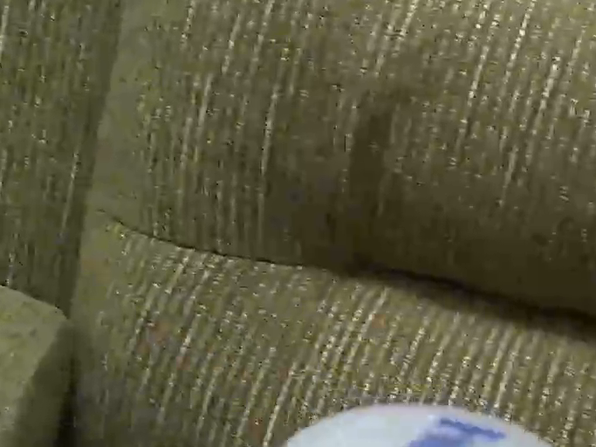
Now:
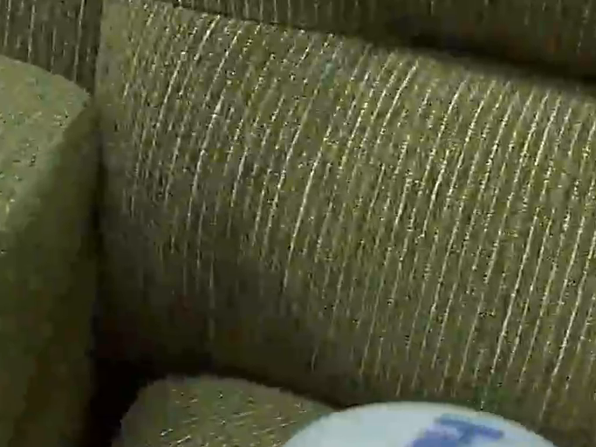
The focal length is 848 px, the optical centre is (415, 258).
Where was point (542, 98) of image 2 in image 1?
[504, 336]
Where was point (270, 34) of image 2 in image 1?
[241, 268]
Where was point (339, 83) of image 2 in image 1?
[306, 316]
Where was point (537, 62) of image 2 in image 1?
[499, 299]
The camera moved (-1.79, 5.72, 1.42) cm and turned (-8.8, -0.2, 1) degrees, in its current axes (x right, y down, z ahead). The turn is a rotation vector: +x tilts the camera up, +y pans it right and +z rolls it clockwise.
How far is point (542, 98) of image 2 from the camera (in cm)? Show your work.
Match in image 1: (504, 336)
Lens distortion: small
Without the rotation = (504, 336) rotated by (8.8, 0.2, -1) degrees = (507, 204)
Shift in y = 204 - 98 = 106 px
Pixels from centre = 204 - 258 = -54 px
Depth = (focal length * move down - pixels from centre * move ahead) / shift = (848 * 5.72 - (-54) * 1.42) / 106 = (4850.56 - (-76.68)) / 106 = 4927.24 / 106 = 46.5 cm
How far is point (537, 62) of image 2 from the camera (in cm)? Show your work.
Match in image 1: (499, 299)
Lens distortion: small
Without the rotation = (499, 299) rotated by (8.8, 0.2, -1) degrees = (502, 167)
Shift in y = 167 - 62 = 105 px
Pixels from centre = 167 - 258 = -91 px
Depth = (focal length * move down - pixels from centre * move ahead) / shift = (848 * 5.72 - (-91) * 1.42) / 105 = (4850.56 - (-129.22)) / 105 = 4979.78 / 105 = 47.4 cm
